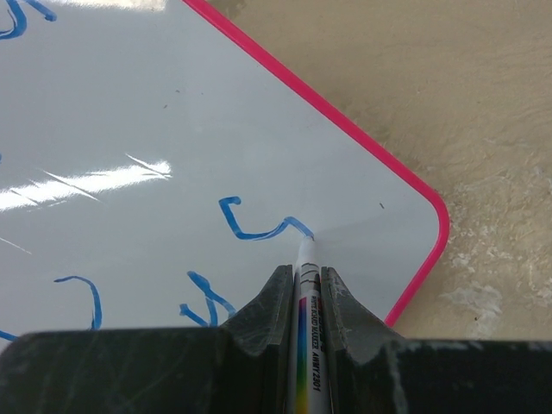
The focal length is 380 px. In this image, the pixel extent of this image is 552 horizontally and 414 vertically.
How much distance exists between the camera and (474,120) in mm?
219

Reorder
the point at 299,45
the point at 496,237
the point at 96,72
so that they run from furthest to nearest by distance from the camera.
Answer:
1. the point at 299,45
2. the point at 496,237
3. the point at 96,72

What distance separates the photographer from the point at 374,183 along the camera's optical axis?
0.167 meters

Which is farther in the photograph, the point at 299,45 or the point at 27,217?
the point at 299,45

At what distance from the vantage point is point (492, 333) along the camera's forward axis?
0.638ft

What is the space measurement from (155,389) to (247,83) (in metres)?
0.128

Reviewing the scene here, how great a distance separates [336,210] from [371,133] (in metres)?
0.096

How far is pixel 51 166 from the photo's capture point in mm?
154

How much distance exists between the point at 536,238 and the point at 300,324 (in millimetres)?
167

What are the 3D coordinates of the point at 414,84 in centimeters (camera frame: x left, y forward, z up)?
(-9.1, 23.8, 8.1)

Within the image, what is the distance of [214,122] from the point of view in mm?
154

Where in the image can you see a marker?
[306, 259]

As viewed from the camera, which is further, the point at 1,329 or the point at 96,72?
the point at 1,329

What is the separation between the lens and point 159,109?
14.9cm

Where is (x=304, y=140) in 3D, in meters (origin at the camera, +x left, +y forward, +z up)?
(-0.012, 0.160, 0.028)

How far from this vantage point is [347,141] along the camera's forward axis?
0.522ft

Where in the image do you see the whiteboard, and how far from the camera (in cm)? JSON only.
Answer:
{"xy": [113, 129], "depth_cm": 15.0}

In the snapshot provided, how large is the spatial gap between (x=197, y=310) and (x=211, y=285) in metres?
0.015

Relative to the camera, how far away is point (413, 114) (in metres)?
0.235
